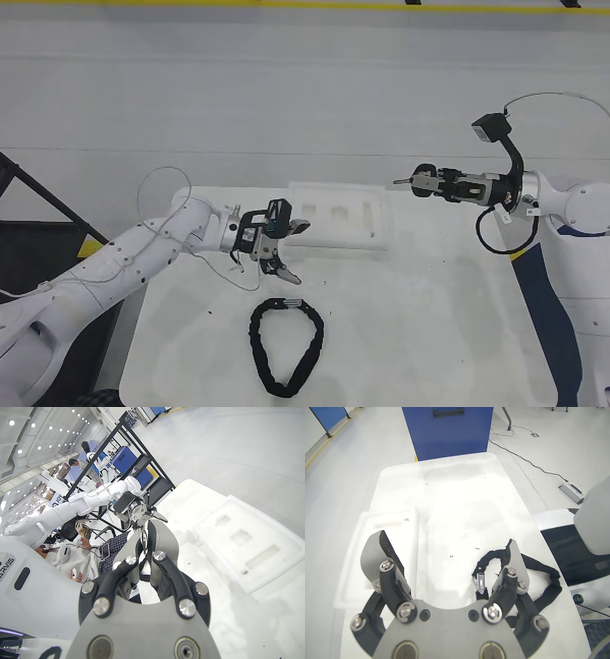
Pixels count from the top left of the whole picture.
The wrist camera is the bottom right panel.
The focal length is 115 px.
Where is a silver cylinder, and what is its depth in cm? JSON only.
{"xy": [480, 583], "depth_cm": 26.3}
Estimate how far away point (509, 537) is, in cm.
35.1
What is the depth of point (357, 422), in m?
2.782
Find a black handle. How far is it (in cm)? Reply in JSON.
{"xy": [448, 412], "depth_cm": 46.7}
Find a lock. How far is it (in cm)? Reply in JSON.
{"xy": [553, 584], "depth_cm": 26.2}
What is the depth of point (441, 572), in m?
0.317
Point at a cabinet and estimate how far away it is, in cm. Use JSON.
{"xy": [448, 433], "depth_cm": 54.6}
